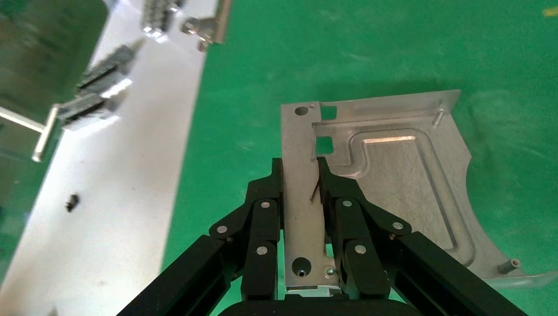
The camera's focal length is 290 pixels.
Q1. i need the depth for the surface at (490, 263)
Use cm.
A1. I'd say 13.6 cm.

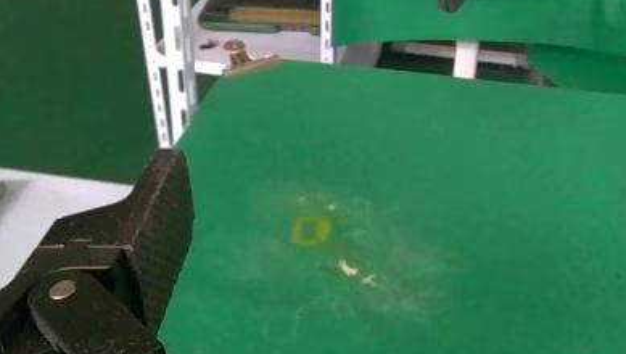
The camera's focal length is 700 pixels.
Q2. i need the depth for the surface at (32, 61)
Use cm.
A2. I'd say 248.4 cm.

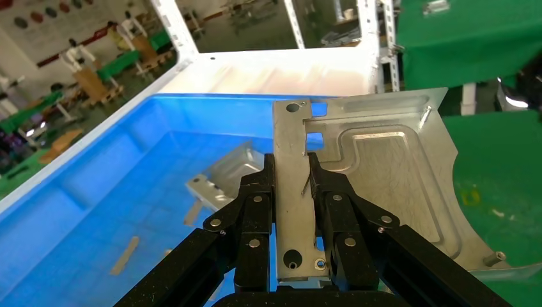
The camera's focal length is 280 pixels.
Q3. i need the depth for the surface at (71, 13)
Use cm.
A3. I'd say 458.5 cm.

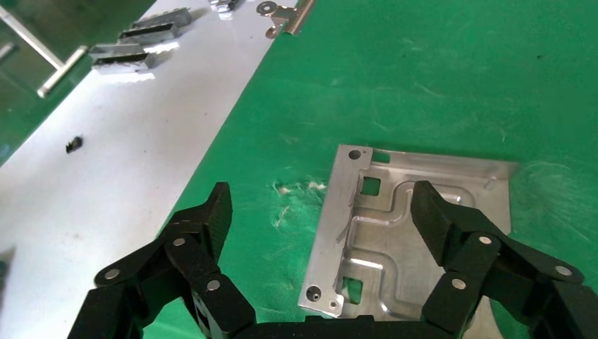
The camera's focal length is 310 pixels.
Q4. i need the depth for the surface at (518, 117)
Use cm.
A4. I'd say 21.4 cm.

